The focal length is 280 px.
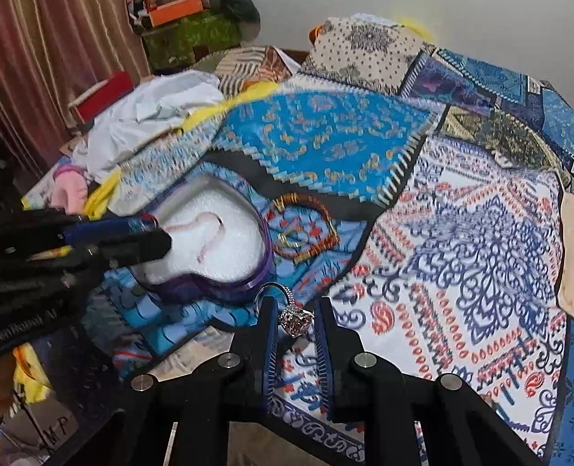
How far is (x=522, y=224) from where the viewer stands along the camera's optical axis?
167mm

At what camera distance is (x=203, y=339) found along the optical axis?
0.16 metres

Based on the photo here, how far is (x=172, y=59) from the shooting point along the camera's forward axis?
1.29 meters

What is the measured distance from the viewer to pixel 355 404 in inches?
2.53

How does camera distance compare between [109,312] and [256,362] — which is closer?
[256,362]

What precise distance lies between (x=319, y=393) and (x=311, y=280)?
7.8cm

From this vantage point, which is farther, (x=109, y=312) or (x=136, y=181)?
(x=136, y=181)

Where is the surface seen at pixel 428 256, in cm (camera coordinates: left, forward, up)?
(-8.5, 15.2, -1.4)

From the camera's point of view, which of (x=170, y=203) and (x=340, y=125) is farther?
(x=340, y=125)

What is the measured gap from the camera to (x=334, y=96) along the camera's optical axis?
338mm

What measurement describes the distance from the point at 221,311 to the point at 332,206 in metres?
0.12

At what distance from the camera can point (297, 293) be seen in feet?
0.56

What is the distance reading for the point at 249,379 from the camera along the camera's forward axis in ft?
0.24

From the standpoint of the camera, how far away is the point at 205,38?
123.5 centimetres

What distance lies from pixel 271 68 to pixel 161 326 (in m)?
0.97

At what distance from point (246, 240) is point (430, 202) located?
15.6 cm

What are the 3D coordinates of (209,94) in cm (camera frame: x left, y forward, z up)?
(24.6, 78.5, 43.8)

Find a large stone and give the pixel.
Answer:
(296,321)
